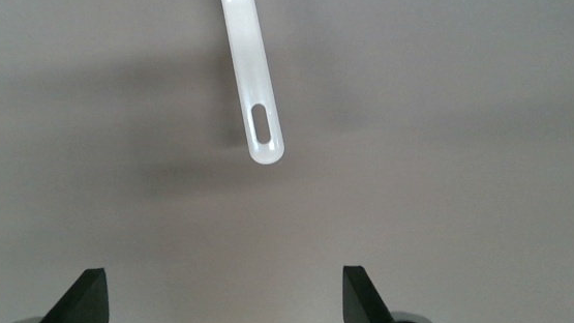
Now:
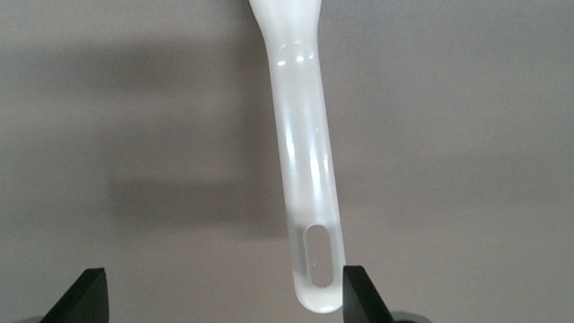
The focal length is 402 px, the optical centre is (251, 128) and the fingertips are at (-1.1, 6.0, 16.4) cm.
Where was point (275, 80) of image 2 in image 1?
[226, 14]
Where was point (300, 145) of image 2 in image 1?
[248, 56]
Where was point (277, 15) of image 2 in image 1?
out of view
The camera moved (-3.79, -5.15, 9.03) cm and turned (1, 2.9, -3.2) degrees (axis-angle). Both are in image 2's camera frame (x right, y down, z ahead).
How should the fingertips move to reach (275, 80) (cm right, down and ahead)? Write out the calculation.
Match in image 1: (226, 14)
Lens distortion: small
Corrected for the turn = (226, 14) rotated by (-1, -2.9, 3.2) degrees = (212, 19)
Shift in x = 212 - 275 = -63 px
Pixels from centre = 212 - 251 = -39 px
Depth = (focal length * move right - pixels from centre * move ahead) / shift = (402 * (-3.79) - (-39) * 9.03) / (-63) = (-1523.58 - (-352.17)) / (-63) = -1171.41 / (-63) = 18.6 cm
Right of the camera = (x - centre x) * depth / focal length = (275 - 251) * 18.6 / 402 = 1.1 cm
Down from the camera = (y - centre y) * depth / focal length = (80 - 128) * 18.6 / 402 = -2.2 cm
From the fingertips = (right, down, depth) - fingertips = (1.1, -2.2, 18.6) - (-1.1, 6.0, 16.4) = (2.2, -8.2, 2.2) cm
Would closing now pinch that exact spot? no
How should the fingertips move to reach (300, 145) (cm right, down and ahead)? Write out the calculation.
Match in image 1: (248, 56)
Lens distortion: small
Corrected for the turn = (248, 56) rotated by (-1, -2.9, 3.2) degrees = (232, 62)
Shift in y = 62 - 145 = -83 px
Pixels from centre = 62 - 128 = -66 px
Depth = (focal length * move down - pixels from centre * move ahead) / shift = (402 * (-5.15) - (-66) * 9.03) / (-83) = (-2070.3 - (-595.98)) / (-83) = -1474.32 / (-83) = 17.8 cm
Right of the camera = (x - centre x) * depth / focal length = (300 - 251) * 17.8 / 402 = 2.2 cm
Down from the camera = (y - centre y) * depth / focal length = (145 - 128) * 17.8 / 402 = 0.8 cm
From the fingertips = (right, down, depth) - fingertips = (2.2, 0.8, 17.8) - (-1.1, 6.0, 16.4) = (3.3, -5.2, 1.4) cm
Would closing now pinch that exact spot? no
